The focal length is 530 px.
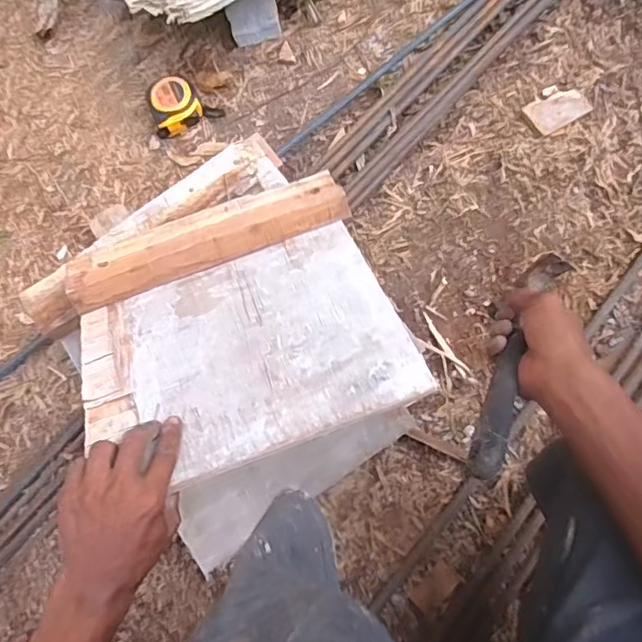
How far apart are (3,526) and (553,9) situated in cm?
104.1

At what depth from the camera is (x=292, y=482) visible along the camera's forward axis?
2.075 ft

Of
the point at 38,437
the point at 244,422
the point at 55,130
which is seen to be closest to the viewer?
the point at 244,422

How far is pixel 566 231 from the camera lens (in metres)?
0.729

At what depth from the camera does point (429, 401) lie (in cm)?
67.3

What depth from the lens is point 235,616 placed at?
0.264 metres

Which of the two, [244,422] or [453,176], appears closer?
[244,422]

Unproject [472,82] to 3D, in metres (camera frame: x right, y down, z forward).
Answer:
(0.228, -0.353, 0.797)

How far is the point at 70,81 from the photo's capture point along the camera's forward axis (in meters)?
0.880

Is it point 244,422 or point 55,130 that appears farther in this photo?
point 55,130

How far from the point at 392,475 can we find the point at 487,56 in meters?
0.629

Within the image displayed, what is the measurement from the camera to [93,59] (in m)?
0.889

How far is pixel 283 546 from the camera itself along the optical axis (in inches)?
13.62

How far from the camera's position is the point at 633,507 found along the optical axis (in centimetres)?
35.4

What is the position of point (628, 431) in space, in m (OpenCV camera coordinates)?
(0.222, 0.080, 0.370)

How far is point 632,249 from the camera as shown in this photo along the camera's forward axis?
0.714m

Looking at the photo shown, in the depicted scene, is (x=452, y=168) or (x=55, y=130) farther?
(x=55, y=130)

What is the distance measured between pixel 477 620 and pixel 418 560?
9.3cm

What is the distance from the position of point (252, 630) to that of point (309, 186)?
461 millimetres

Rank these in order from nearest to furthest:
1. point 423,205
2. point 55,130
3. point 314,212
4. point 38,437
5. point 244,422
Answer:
point 244,422, point 314,212, point 38,437, point 423,205, point 55,130

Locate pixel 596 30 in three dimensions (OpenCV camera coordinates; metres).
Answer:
(0.419, -0.438, 0.806)

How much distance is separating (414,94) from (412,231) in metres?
0.208

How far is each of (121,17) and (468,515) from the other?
931mm
